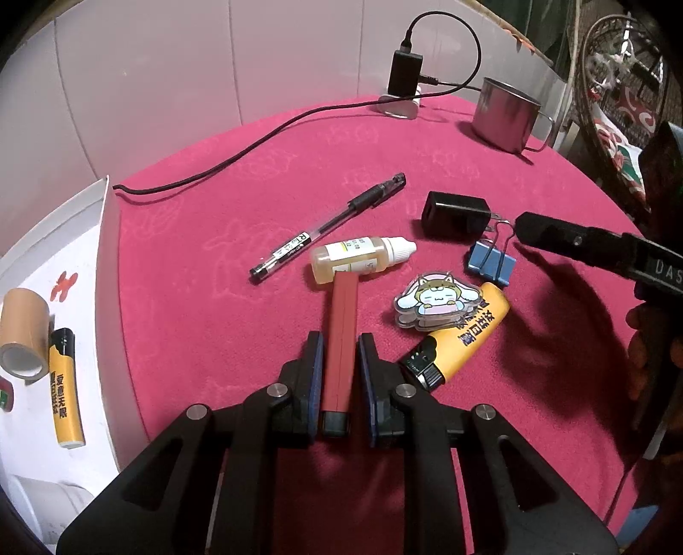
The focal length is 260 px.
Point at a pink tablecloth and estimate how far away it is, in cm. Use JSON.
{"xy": [265, 179], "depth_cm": 20.4}
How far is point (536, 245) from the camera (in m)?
0.114
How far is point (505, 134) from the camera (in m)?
0.256
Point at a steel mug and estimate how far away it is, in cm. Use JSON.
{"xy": [506, 115], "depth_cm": 23.6}
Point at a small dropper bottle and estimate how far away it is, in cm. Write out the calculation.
Pixel: (363, 258)
Edges: (359, 238), (367, 273)
Span in pixels = sqrt((367 - 359)^2 + (273 - 238)^2) = 36 px
True span: about 2.0 cm
Distance from the camera = focal length * true span / span in pixels = 260 * 2.0 / 36 = 14.4 cm
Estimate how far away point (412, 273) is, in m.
0.154
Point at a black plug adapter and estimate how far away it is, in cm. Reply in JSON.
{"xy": [456, 216], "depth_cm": 15.4}
